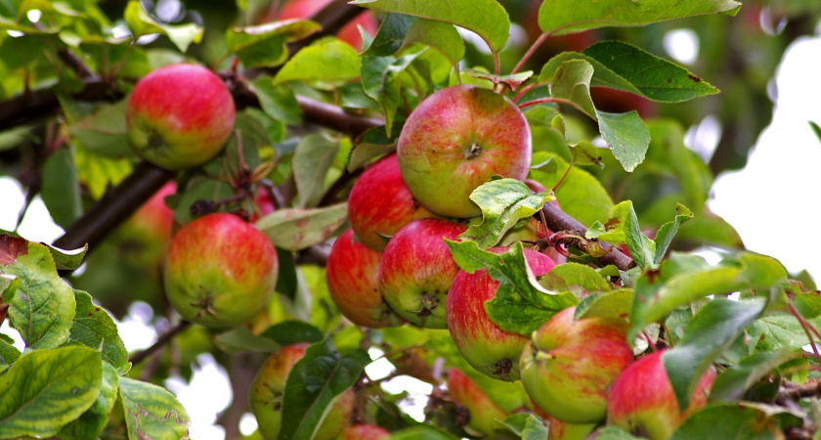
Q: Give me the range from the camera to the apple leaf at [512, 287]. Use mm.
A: around 568 mm
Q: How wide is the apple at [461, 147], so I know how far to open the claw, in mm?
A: around 74 mm
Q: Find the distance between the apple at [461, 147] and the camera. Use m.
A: around 0.651 m
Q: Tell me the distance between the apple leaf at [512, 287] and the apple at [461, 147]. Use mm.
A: around 112 mm
